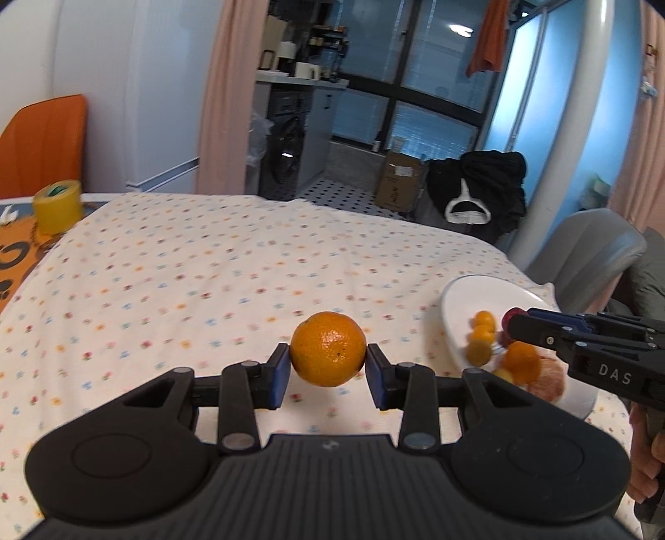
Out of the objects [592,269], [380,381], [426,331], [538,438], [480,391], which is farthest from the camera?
[592,269]

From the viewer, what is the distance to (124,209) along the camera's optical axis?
1.196ft

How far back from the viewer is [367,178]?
8.652 feet

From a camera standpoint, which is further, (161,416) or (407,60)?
(407,60)

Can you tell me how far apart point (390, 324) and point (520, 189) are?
3.547 ft

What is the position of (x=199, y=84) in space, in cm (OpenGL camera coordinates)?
(-43.9, 65.6, -83.1)

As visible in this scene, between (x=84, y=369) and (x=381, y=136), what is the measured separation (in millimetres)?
2750

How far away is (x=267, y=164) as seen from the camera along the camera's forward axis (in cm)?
157.5

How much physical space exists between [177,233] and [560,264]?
4.120ft

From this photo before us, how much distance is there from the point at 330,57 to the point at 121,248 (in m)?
2.65

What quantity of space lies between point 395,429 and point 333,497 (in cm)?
18.1

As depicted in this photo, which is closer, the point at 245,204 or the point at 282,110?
the point at 245,204

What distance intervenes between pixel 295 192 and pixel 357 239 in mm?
1875

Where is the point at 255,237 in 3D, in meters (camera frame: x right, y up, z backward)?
(-0.090, 0.049, -0.367)

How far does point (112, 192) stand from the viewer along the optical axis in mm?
778

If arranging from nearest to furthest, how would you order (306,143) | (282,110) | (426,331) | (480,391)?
(480,391) → (426,331) → (282,110) → (306,143)

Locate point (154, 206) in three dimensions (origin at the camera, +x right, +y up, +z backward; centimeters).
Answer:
(-25.1, 10.4, -38.7)

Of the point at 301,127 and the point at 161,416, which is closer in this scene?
the point at 161,416

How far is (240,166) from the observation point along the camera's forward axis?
1188 millimetres

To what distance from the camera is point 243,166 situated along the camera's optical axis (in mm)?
1199

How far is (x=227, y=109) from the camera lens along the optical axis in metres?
0.98

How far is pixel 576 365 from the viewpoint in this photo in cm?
12.4

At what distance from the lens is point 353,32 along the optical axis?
209.6 centimetres
